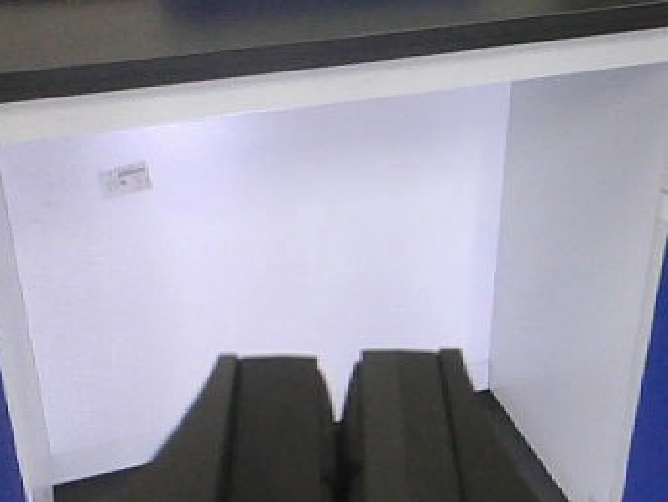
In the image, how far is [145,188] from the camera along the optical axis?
1181 mm

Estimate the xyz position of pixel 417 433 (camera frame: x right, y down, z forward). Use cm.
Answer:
(0.9, 1.8, 9.8)

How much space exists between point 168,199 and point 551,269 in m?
0.504

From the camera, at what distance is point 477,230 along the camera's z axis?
1.374m

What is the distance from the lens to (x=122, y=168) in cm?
115.9

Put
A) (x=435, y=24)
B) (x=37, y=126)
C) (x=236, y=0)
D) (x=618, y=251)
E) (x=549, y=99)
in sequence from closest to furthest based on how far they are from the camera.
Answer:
(x=37, y=126)
(x=435, y=24)
(x=236, y=0)
(x=618, y=251)
(x=549, y=99)

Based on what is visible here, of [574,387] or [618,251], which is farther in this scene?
[574,387]

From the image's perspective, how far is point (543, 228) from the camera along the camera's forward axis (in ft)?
4.102

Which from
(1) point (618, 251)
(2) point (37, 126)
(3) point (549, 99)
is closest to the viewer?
(2) point (37, 126)

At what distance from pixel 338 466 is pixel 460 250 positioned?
4.257ft

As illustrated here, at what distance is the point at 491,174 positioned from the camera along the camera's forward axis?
1.333 meters

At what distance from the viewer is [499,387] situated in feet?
4.899

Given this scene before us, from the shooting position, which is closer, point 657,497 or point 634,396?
point 634,396

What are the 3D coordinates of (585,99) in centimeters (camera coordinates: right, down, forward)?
(29.0, -17.5, 108.7)

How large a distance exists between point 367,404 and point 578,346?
1.169m

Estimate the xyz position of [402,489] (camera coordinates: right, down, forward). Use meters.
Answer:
(0.006, 0.022, 0.090)

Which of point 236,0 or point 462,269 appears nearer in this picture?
point 236,0

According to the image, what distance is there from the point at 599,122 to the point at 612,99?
42mm

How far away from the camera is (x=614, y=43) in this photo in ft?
2.764

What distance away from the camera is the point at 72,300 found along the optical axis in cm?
122.6

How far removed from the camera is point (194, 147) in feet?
3.851

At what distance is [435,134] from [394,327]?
30.7cm

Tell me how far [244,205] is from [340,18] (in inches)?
18.54
